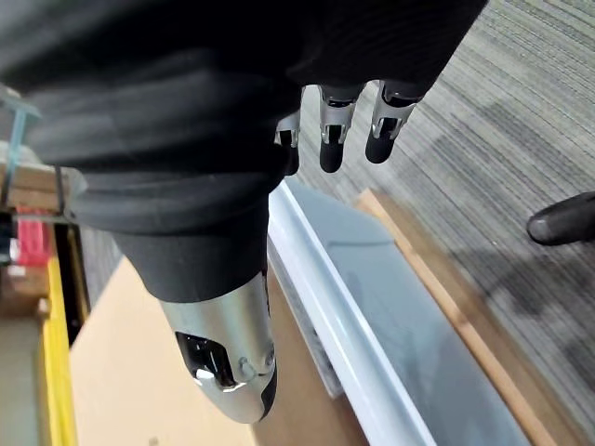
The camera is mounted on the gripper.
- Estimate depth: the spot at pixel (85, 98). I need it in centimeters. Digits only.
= 4.5
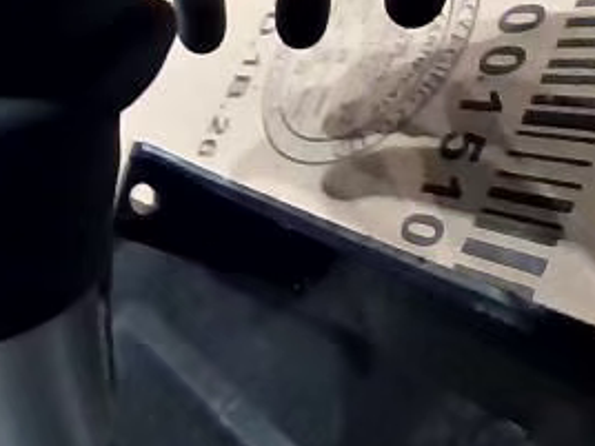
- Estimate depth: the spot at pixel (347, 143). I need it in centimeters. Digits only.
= 18.6
